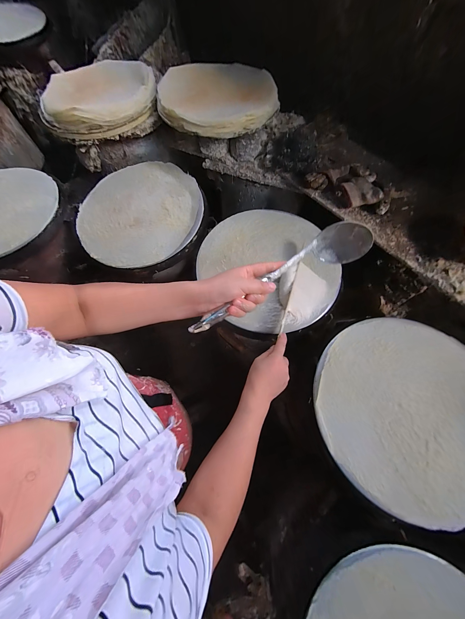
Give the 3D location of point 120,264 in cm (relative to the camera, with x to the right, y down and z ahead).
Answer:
(-30.2, -12.1, 60.4)

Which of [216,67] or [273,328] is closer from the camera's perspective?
[273,328]

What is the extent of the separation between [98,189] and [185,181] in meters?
0.28

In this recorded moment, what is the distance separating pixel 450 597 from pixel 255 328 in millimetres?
540

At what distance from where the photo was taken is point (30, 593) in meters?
0.12

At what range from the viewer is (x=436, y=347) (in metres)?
0.47

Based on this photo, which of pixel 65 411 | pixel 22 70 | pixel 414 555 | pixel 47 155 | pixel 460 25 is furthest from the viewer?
pixel 47 155

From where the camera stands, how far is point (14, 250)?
620 mm

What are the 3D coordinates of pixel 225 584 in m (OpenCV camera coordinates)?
(-0.025, 1.062, 0.864)

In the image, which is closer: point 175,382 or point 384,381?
point 384,381

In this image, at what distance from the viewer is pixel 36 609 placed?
123 millimetres

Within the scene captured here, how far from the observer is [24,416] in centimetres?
17.2

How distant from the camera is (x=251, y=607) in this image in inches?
25.86

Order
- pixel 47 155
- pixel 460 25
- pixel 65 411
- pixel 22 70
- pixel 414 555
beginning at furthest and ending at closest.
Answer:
pixel 47 155 > pixel 22 70 > pixel 460 25 > pixel 414 555 > pixel 65 411

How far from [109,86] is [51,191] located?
408 millimetres

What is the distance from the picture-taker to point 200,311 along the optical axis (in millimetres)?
331

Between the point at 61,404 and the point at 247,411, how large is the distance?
10.44 inches

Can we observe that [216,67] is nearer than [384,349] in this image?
No

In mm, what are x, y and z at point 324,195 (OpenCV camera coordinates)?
(272, -337, 661)

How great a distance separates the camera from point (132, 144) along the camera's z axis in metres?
0.75

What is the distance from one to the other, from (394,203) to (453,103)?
0.34 metres

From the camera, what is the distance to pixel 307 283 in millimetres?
552

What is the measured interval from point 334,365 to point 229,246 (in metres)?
0.39
